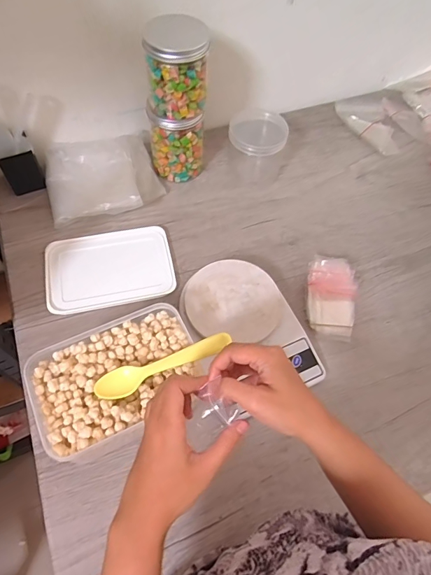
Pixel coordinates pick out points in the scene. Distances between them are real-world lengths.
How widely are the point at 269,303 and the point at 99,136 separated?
43.9 centimetres

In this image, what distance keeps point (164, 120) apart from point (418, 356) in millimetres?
509

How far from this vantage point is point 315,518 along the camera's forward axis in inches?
14.24

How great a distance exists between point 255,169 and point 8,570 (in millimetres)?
1185

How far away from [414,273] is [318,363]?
0.24 meters

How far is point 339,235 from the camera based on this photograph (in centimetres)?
66.0

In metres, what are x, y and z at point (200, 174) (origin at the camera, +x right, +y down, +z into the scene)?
(-0.028, -0.209, 0.720)

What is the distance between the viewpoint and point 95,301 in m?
0.58

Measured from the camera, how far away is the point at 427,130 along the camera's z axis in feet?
2.58

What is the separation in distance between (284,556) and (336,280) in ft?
1.21

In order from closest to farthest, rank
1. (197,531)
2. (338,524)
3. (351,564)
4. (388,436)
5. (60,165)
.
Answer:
(351,564)
(338,524)
(197,531)
(388,436)
(60,165)

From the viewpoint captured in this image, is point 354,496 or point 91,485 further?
point 91,485

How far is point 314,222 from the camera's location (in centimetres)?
67.2

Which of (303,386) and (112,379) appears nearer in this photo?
(303,386)

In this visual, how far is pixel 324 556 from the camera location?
0.26 m

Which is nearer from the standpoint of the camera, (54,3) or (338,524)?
(338,524)

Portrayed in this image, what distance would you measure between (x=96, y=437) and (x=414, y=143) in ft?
2.57

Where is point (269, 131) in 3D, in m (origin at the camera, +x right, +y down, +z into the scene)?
(0.094, -0.270, 0.671)

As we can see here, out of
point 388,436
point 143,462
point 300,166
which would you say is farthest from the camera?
point 300,166

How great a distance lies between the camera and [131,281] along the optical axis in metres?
0.60

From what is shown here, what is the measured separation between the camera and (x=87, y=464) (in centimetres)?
46.3

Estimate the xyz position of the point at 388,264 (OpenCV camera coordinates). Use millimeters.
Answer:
(282, -37, 635)

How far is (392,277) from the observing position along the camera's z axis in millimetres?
622
